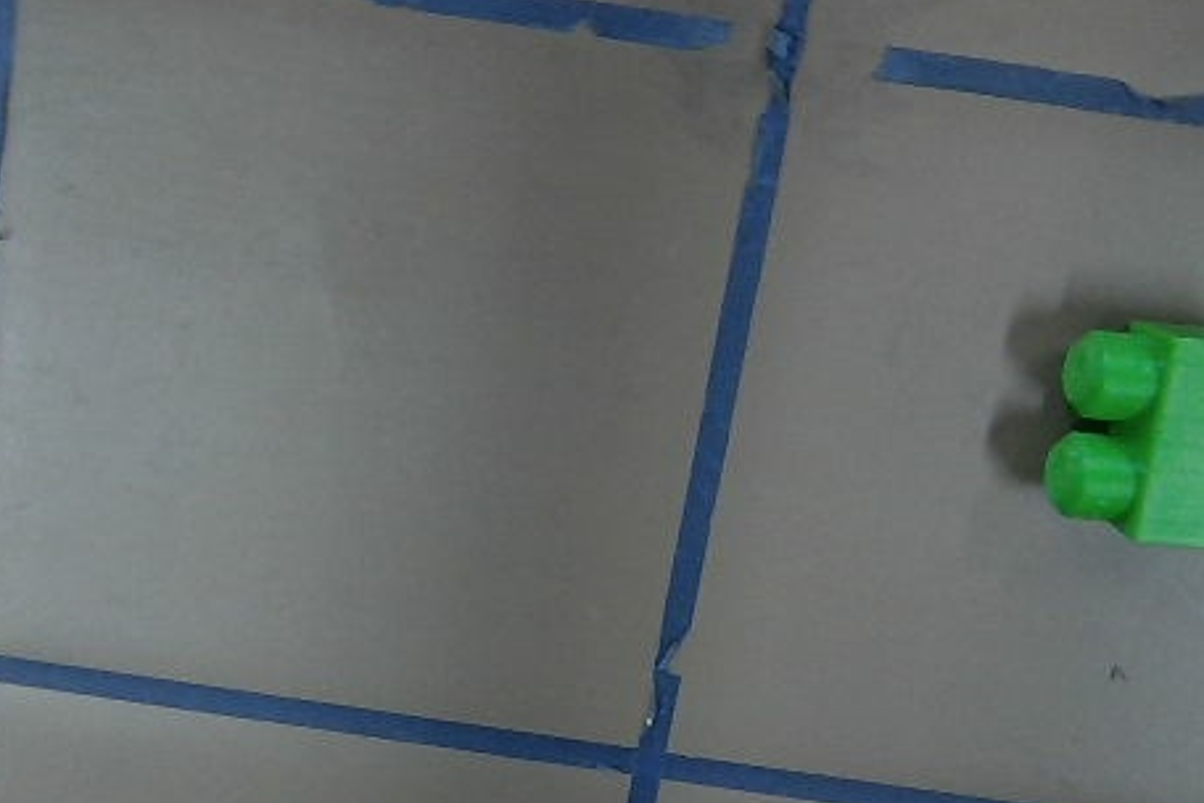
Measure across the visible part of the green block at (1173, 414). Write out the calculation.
Physical size ≈ 6.4 cm
Edge pixels: (1150, 543), (1190, 328)
Apparent size = √((1190 - 1150)² + (543 - 328)²) = 219 px
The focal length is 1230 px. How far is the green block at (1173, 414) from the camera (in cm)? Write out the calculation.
Depth = focal length × physical size / apparent size = 1230 × 6.4 / 219 = 35.9 cm
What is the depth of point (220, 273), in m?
0.391
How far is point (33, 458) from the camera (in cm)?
40.8
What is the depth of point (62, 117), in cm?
38.2
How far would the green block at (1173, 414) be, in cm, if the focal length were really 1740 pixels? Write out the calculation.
Depth = focal length × physical size / apparent size = 1740 × 6.4 / 219 = 50.8 cm
